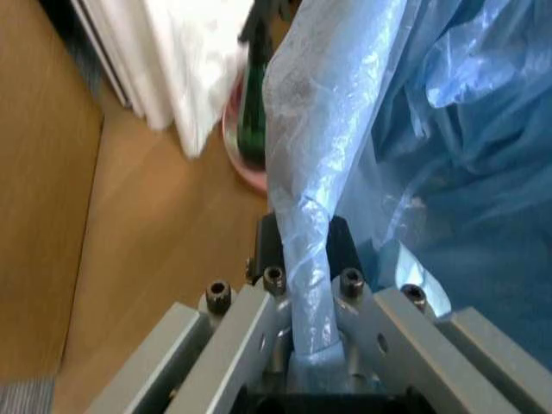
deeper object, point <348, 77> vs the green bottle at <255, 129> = green bottle at <255, 129>
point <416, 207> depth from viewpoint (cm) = 24.4
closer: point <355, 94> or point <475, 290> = point <355, 94>
